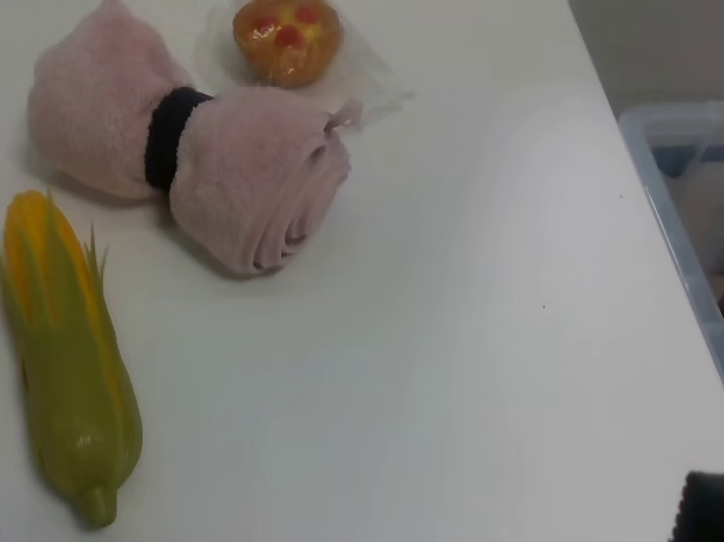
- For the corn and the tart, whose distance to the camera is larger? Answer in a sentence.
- The tart, it's more distant.
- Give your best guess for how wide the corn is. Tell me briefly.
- Best guess: 46 mm.
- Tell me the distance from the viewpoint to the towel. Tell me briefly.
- Maybe 433 mm.
